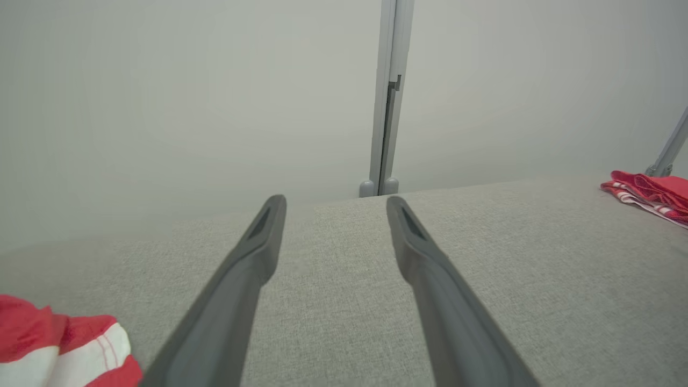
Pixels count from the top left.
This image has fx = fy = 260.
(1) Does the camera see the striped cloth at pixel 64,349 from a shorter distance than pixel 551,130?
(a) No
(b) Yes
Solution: (b)
